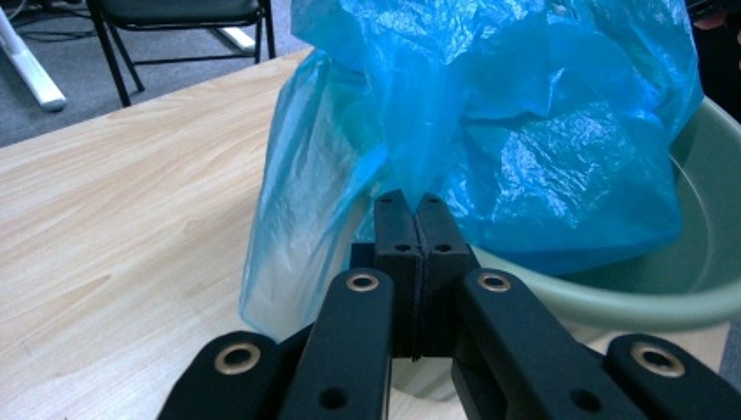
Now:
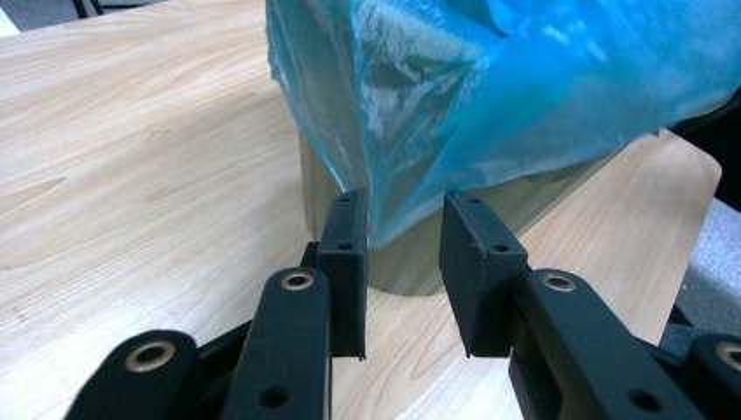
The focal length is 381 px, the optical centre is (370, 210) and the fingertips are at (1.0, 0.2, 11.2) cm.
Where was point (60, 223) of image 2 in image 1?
[108, 323]
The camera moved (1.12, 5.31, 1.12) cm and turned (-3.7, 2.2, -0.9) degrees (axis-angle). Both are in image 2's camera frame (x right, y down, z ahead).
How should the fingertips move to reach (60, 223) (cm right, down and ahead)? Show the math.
In image 1: (108, 323)
Lens distortion: small
Without the rotation = (108, 323) rotated by (3.7, -2.2, 0.9) degrees = (89, 295)
Disparity in y = 295 − 223 = 72 px
Pixels from centre = 295 − 210 = 85 px
Depth = (focal length × move down − pixels from centre × move ahead) ÷ disparity = (381 × 5.31 − 85 × 1.12) ÷ 72 = (2023.11 − 95.2) ÷ 72 = 1927.91 ÷ 72 = 26.8 cm
Right of the camera ≈ -22.1 cm
Down from the camera ≈ 0.9 cm
From the fingertips = (right, down, depth) − fingertips = (-22.1, 0.9, 26.8) − (1.0, 0.2, 11.2) = (-23.1, 0.7, 15.6) cm
Between the fingers? no
